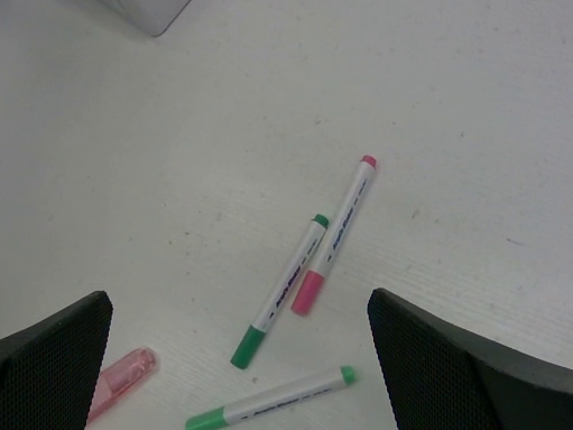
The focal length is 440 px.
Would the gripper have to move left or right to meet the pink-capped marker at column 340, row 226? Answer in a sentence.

Aligning the TCP with the pink-capped marker at column 340, row 226 requires a shift to the right.

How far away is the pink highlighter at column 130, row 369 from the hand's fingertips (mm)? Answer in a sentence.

The distance from the fingertips to the pink highlighter at column 130, row 369 is 212 millimeters.

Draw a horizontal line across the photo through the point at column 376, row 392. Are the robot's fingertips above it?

Yes.

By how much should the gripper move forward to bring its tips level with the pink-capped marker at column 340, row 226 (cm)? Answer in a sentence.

Counting only the direction the gripper points, the pink-capped marker at column 340, row 226 is ahead of the jaw tips by 12.3 centimeters.

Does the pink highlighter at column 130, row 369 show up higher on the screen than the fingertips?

No.

